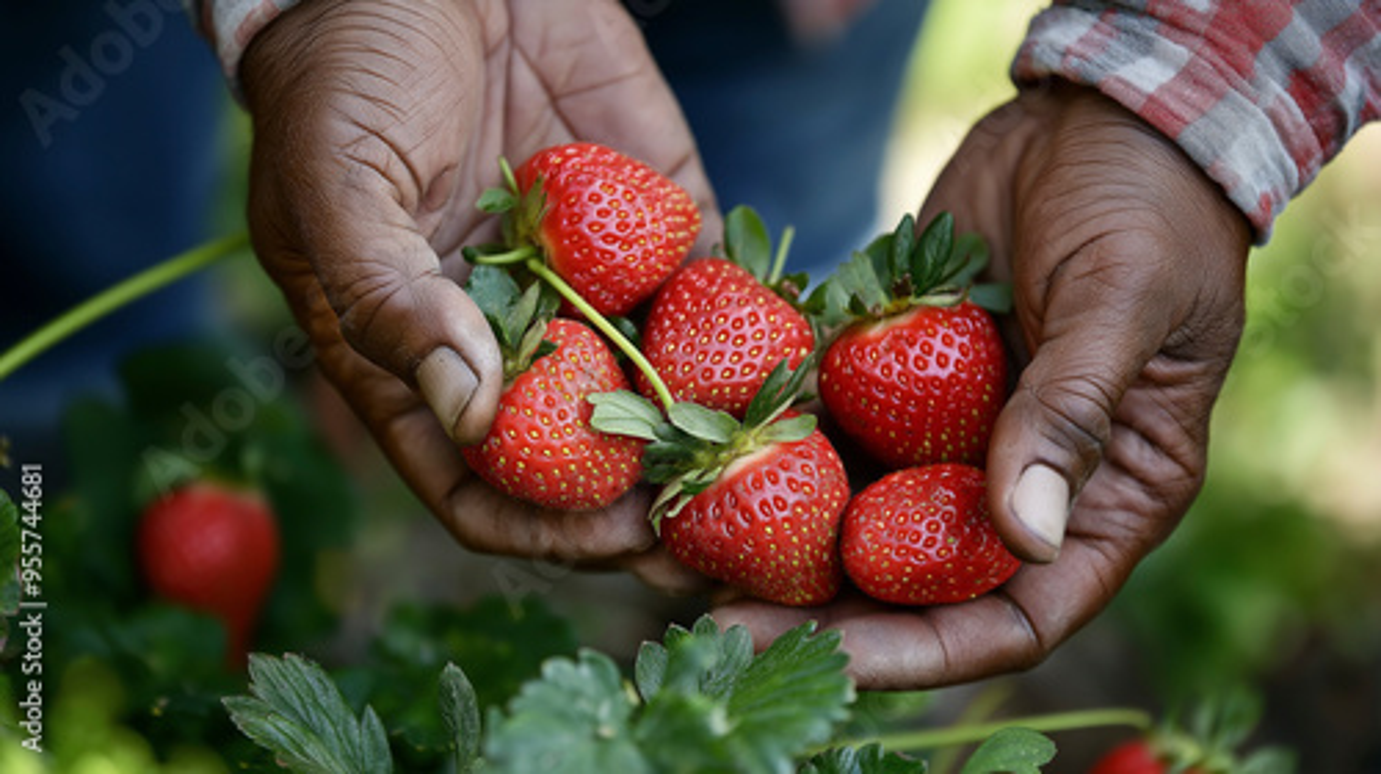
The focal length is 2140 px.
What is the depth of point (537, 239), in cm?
41.7
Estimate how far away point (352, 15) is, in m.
0.414
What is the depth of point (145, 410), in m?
0.495
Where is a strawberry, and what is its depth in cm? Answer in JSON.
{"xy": [912, 349], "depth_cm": 40.8}
